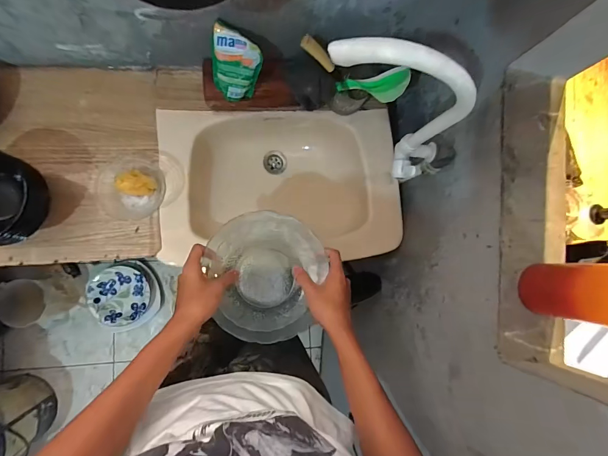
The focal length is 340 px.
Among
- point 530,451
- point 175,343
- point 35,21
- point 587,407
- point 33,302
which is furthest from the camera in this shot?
point 33,302

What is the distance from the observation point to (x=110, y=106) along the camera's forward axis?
694mm

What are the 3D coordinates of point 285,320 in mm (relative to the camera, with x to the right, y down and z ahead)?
(-32, 159, 587)

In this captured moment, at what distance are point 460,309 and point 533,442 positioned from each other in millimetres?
195

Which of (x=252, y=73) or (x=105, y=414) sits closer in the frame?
(x=105, y=414)

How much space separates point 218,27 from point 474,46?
0.423 metres

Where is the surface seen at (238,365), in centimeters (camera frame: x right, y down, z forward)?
(-11.6, 24.2, 60.2)

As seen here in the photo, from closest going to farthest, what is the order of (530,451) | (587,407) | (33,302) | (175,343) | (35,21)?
(587,407) → (530,451) → (175,343) → (35,21) → (33,302)

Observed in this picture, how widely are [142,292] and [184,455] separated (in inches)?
46.32

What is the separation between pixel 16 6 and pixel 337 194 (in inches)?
26.97

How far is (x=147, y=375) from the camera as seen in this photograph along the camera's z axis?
426 mm

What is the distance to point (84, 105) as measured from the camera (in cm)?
68.6

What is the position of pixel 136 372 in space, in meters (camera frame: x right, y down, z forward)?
(-0.207, 0.178, 0.422)

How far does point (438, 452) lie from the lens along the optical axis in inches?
21.74

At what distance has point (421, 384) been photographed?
0.624 m

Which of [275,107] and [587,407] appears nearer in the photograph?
[587,407]

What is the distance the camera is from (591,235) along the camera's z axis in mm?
799

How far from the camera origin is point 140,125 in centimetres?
69.9

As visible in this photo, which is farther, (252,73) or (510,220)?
(252,73)

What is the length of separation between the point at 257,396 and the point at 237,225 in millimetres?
278

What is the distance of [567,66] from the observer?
0.480 meters

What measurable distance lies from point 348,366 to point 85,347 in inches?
53.78

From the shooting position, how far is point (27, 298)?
122.7cm
